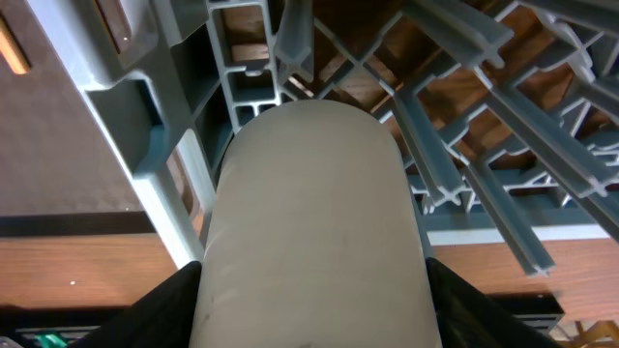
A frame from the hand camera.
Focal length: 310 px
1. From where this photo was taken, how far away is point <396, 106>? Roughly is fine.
0.17 meters.
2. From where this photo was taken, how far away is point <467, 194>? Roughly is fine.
0.22 meters.
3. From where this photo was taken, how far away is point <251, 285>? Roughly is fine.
0.07 meters.
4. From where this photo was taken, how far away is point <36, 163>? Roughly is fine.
0.22 meters.
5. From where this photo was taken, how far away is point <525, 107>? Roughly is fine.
0.15 meters.
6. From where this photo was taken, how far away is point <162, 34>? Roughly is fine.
0.11 meters.
